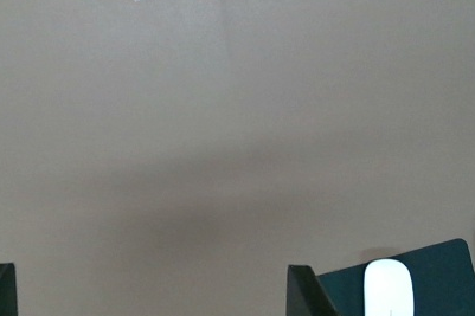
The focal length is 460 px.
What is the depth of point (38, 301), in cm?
60.2
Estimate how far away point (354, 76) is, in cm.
55.5
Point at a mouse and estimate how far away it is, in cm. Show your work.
Pixel: (389, 295)
Endpoints: (365, 301), (413, 301)
Size in the image = 413 − 365 = 48 px
Physical size ≈ 5.9 cm
Distance from the camera = focal length × physical size ÷ size in the image = 460 × 5.9 ÷ 48 = 56.5 cm
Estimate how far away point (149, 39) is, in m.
0.56
